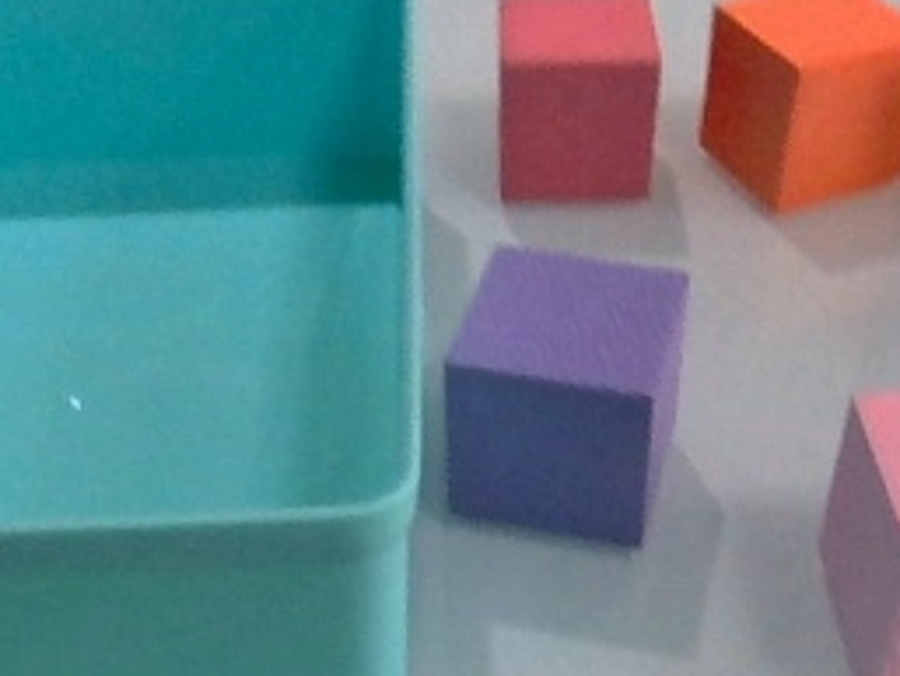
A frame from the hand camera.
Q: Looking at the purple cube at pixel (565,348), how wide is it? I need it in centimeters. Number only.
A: 6.1
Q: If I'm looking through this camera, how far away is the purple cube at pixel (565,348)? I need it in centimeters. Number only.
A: 37.6
